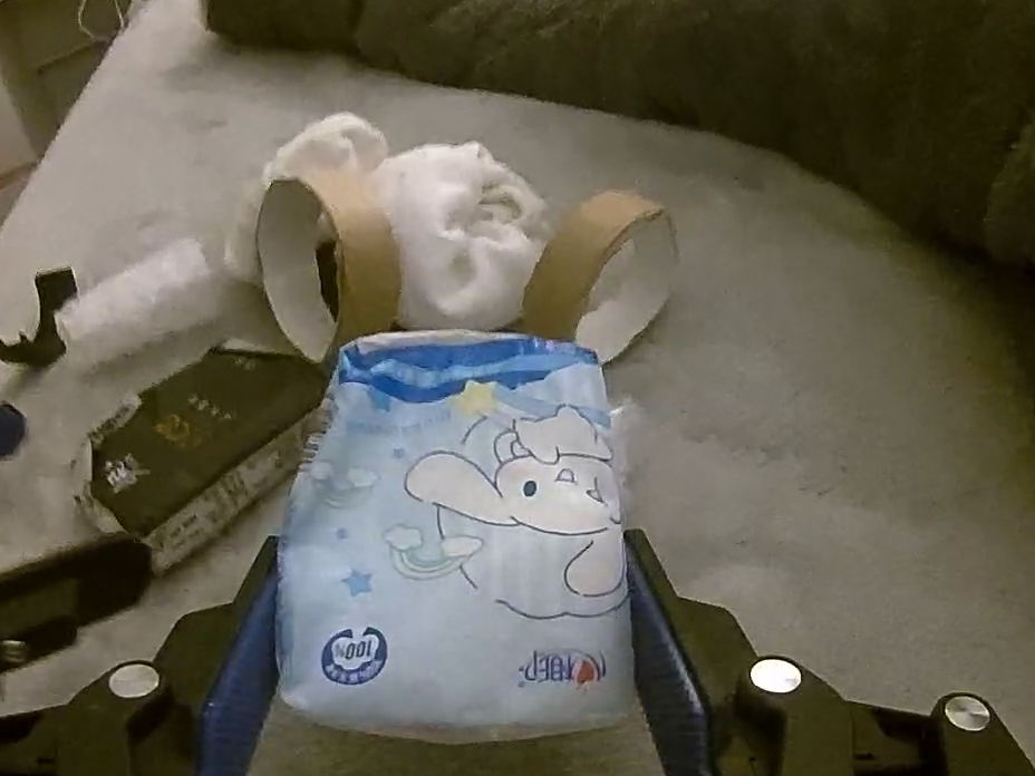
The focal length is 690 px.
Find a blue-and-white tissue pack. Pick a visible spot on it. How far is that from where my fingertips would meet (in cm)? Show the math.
Where the fingertips would meet: at (459, 554), depth ≈ 12.9 cm
Blue-and-white tissue pack: at (456, 508), depth ≈ 11.0 cm
Ahead = object depth − fingertip depth = 11.0 − 12.9 = -1.9 cm
Right of the fingertips ≈ -0.1 cm
Down from the fingertips ≈ -1.3 cm
Total distance = √(ahead² + right² + down²) = √((-1.9)² + (-0.1)² + (-1.3)²) = 2.3 cm
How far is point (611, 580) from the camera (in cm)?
10.2
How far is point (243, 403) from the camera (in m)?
0.18
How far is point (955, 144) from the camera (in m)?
0.17
